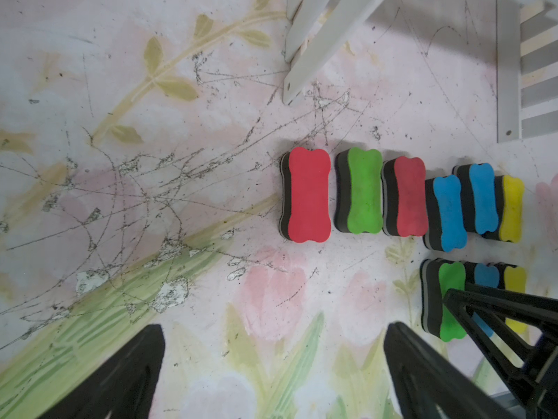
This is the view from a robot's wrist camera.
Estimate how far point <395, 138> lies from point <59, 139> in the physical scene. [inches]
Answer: Just about 11.2in.
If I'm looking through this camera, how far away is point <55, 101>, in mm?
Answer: Estimated at 151mm.
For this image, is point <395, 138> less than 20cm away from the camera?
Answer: no
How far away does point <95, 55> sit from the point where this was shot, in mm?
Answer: Its depth is about 159mm.
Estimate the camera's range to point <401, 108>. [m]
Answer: Depth: 0.248m.
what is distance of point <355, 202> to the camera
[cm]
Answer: It's about 20.4cm away.
